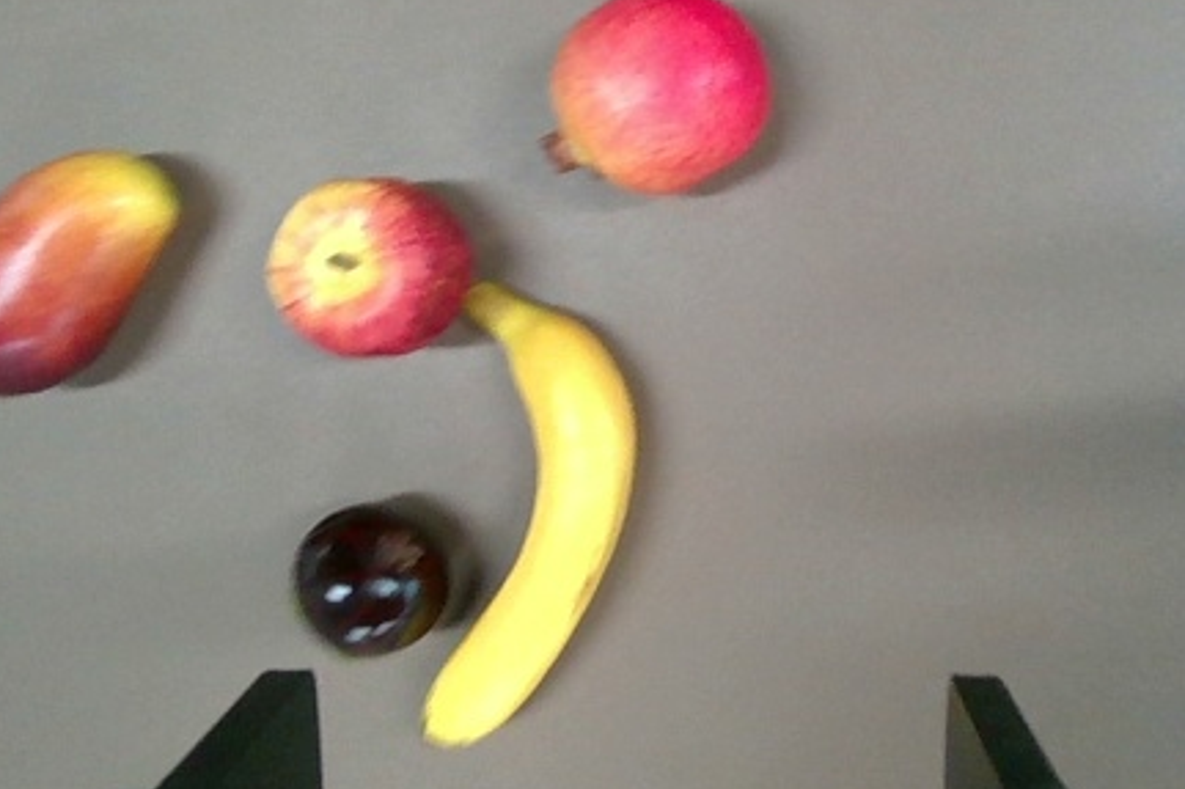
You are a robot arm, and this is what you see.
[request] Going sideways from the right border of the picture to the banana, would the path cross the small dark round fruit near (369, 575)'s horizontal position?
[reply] no
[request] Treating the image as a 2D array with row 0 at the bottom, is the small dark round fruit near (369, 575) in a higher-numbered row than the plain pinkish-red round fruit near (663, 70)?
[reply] no
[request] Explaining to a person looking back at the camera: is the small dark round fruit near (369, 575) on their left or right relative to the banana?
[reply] right
